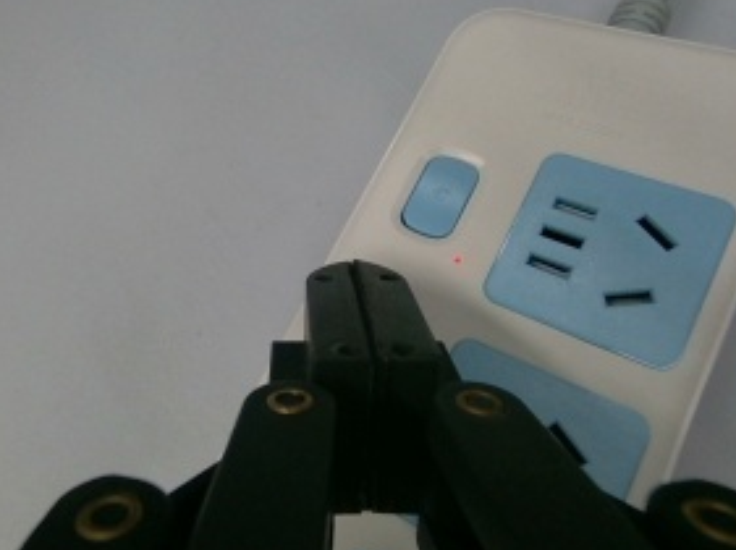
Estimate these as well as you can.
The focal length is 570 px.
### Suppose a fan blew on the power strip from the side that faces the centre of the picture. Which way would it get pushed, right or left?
right

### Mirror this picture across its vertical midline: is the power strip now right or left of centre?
left

